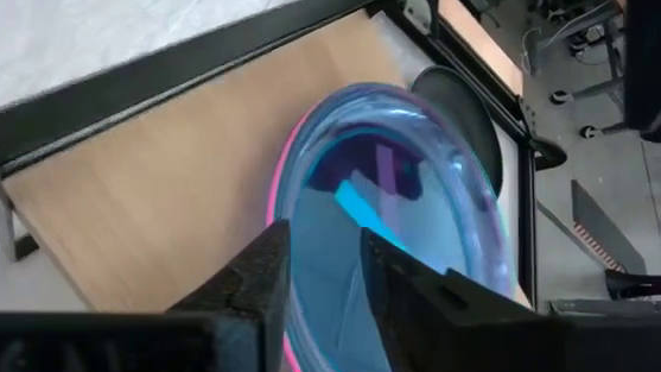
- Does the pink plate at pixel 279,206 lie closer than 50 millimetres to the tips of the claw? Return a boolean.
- true
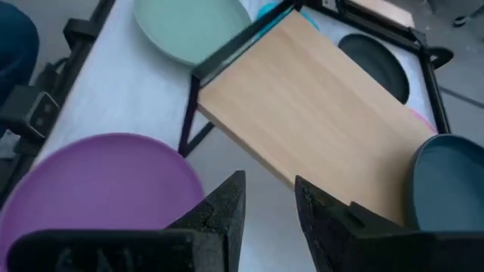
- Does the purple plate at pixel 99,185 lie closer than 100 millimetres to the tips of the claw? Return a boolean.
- false
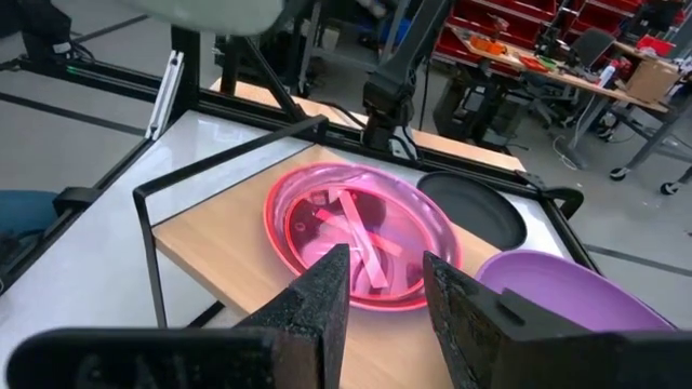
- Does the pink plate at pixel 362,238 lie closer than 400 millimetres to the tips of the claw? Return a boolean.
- true
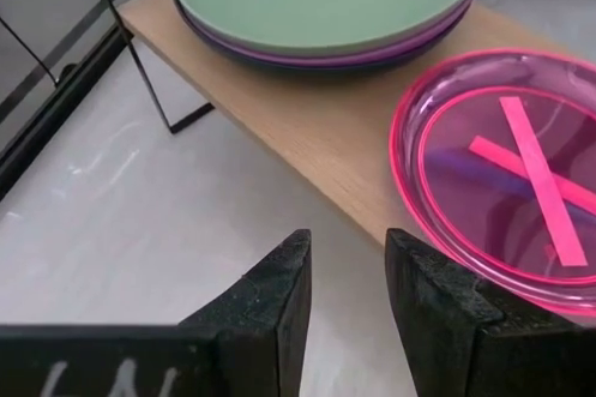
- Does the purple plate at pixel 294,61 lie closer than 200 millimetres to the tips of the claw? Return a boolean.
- true
